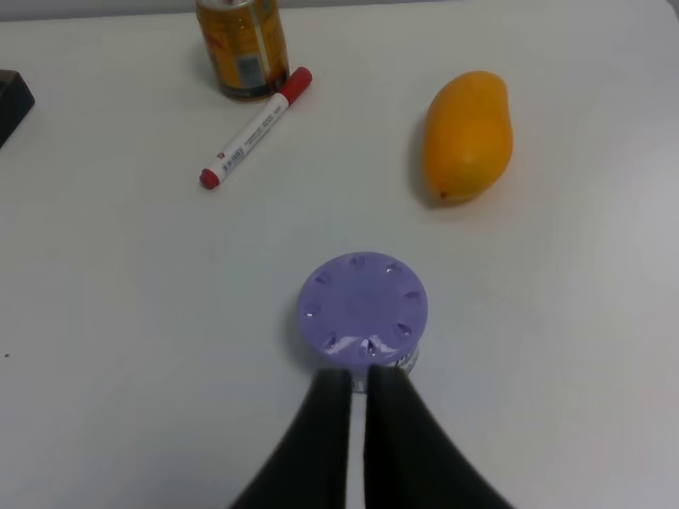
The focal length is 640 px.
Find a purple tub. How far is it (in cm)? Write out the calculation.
Location: (362, 308)
Edges: (307, 345), (424, 290)
Size in pixels = √((424 − 307)² + (345 − 290)²) = 129 px
Physical size ≈ 7.3 cm
Distance = focal length × physical size ÷ size in pixels = 640 × 7.3 ÷ 129 = 36.2 cm
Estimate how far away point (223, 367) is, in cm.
39.9
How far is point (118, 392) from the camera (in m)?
0.396
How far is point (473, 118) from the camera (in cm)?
43.6
